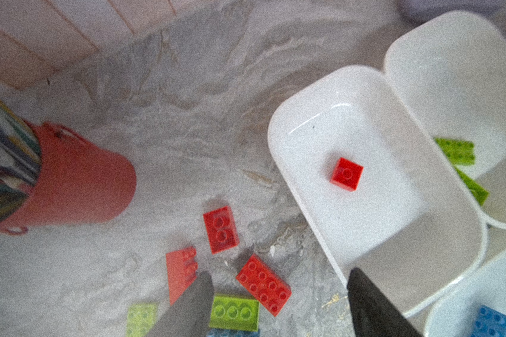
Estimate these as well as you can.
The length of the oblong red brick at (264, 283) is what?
6.4 centimetres.

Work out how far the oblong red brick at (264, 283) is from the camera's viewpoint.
24.1 centimetres.

